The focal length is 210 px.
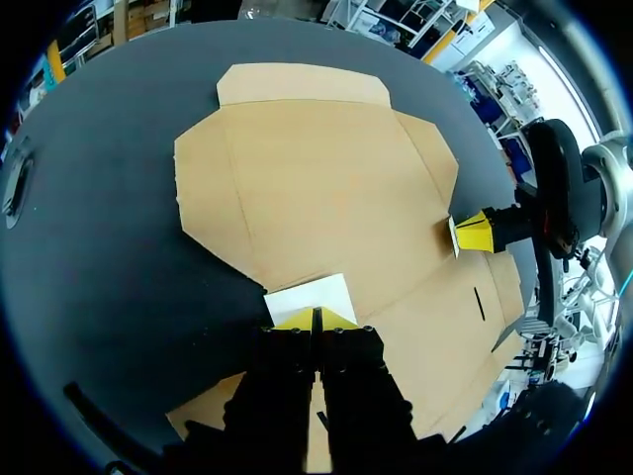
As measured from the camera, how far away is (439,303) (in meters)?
0.149

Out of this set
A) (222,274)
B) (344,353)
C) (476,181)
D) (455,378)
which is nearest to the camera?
(344,353)

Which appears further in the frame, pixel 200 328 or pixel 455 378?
pixel 455 378

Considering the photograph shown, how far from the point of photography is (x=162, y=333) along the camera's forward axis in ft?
0.266

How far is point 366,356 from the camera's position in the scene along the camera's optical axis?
6.9 centimetres

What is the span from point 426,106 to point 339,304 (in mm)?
317

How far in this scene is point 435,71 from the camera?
396mm

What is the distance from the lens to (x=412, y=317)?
0.136 m

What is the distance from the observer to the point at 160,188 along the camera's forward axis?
10.1 cm

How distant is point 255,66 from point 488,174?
393 mm

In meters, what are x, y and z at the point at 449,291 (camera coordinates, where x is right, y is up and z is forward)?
(0.119, -0.054, 0.157)

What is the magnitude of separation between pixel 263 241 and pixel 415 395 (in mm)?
170

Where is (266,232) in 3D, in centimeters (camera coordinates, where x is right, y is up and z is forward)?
(-2.9, 0.0, 11.5)

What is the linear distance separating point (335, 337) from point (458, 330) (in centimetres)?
15.4

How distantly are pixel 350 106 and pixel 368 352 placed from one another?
200 mm

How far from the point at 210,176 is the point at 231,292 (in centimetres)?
6.5

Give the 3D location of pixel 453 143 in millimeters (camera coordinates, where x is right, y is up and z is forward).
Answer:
(203, 132, 245)

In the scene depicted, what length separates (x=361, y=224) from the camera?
0.140 metres

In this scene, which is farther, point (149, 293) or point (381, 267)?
point (381, 267)

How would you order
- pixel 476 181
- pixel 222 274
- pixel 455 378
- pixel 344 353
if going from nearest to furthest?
pixel 344 353, pixel 222 274, pixel 455 378, pixel 476 181

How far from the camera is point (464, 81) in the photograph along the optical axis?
6.959 feet

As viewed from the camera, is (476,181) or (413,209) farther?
(476,181)

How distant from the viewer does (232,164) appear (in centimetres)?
11.7
